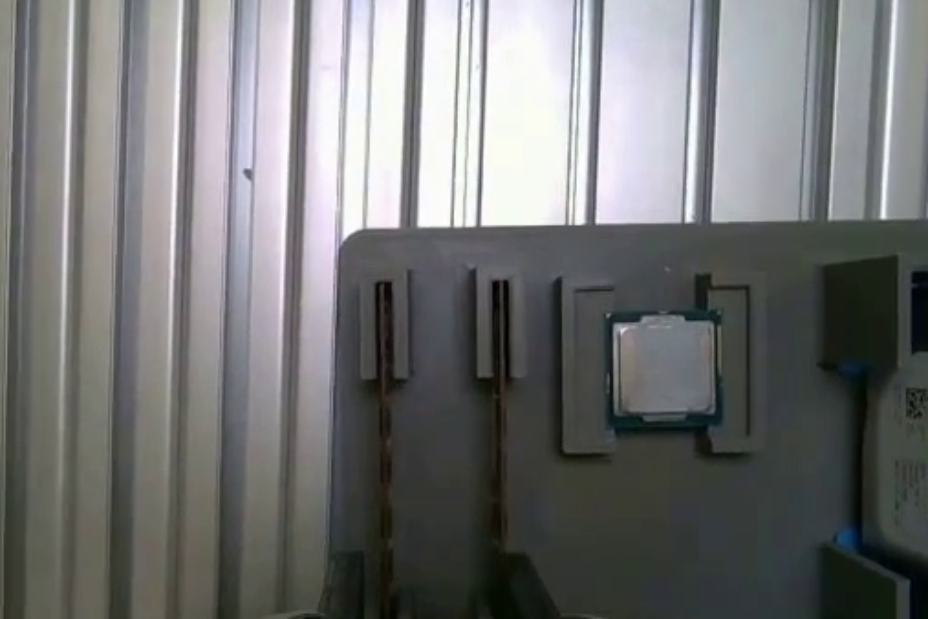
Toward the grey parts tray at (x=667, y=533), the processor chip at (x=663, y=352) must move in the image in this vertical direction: down.
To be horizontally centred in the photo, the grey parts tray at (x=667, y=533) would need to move left.
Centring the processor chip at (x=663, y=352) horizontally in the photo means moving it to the left.
